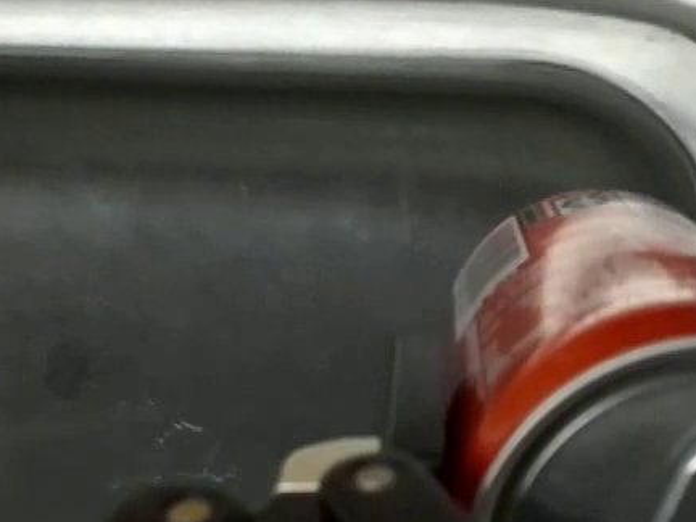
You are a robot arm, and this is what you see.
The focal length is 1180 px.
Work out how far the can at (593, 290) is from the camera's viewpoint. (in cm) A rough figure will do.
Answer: ~15 centimetres
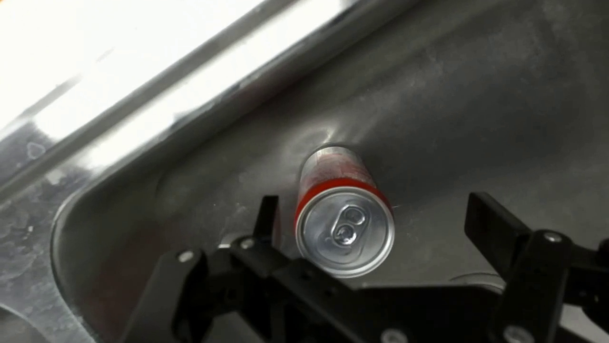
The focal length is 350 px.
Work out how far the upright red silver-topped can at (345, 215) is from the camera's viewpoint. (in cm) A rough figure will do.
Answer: ~20 centimetres
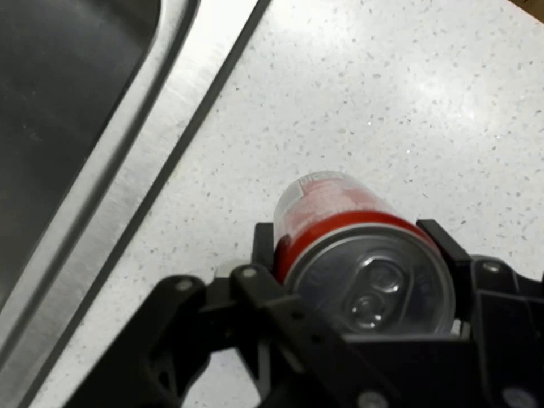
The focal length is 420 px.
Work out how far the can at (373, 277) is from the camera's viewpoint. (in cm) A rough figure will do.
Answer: ~14 centimetres
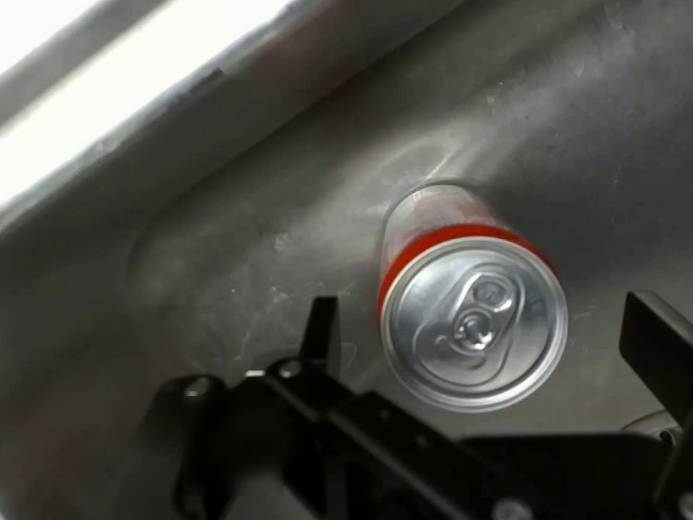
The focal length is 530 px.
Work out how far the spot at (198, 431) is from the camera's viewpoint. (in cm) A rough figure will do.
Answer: ~10 centimetres
